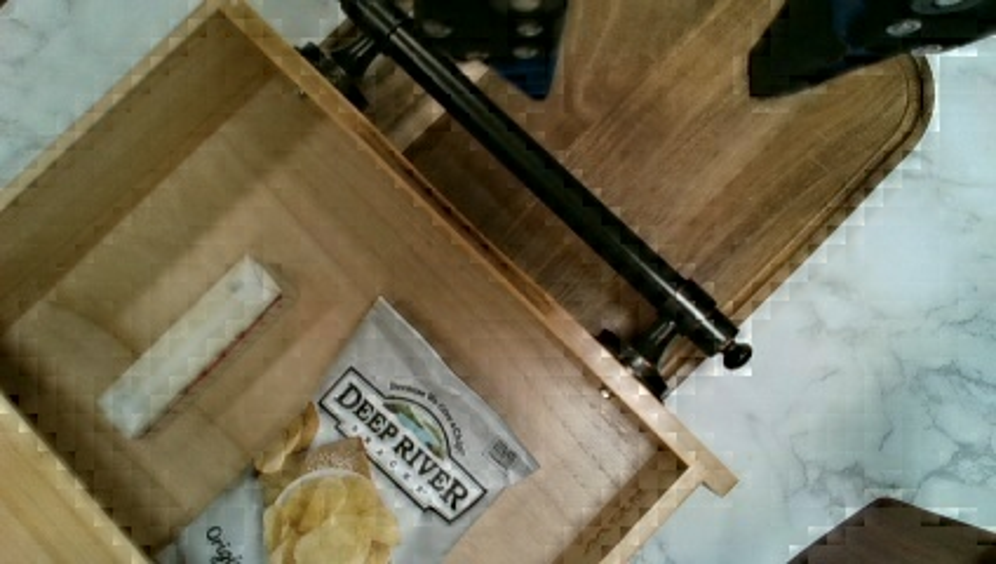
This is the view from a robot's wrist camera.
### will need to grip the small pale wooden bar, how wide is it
~2.8 cm

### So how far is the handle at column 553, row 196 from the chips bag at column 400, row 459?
~16.2 cm

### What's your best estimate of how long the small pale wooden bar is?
~11.9 cm

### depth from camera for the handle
~38.2 cm

